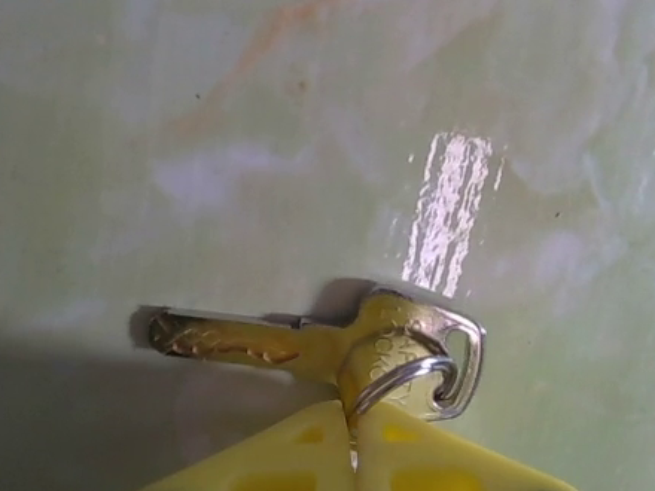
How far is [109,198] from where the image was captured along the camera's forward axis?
8.5 cm

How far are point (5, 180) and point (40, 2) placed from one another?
0.03 m

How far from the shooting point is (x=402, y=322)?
0.307ft

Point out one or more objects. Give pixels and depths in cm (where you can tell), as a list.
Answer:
- brass-coloured metal key (227, 337): 9.2 cm
- thin silver split ring (423, 368)

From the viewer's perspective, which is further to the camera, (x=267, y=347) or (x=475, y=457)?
(x=267, y=347)

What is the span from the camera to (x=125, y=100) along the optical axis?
3.19 inches

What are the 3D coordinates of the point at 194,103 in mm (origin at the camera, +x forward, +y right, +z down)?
(82, -19, -20)

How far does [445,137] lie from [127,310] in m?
0.06

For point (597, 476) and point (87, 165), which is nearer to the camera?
point (87, 165)

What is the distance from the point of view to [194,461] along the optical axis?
0.10m

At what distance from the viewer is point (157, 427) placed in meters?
0.10

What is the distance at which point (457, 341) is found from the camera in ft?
0.32

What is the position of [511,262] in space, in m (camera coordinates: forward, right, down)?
(0.097, 0.031, 0.003)

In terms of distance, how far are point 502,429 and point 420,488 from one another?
0.04 metres

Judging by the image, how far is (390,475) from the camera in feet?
0.24

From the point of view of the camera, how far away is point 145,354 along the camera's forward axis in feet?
0.30

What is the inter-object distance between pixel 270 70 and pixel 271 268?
0.03 meters
